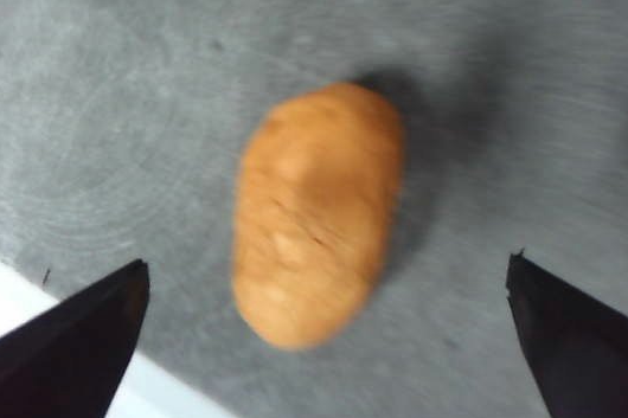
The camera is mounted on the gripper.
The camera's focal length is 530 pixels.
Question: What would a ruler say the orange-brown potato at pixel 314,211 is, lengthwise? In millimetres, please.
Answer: close to 88 millimetres

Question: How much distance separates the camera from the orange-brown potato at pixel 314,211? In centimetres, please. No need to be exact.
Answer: The camera is 16 centimetres from the orange-brown potato at pixel 314,211.

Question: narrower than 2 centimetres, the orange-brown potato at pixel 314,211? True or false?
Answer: False

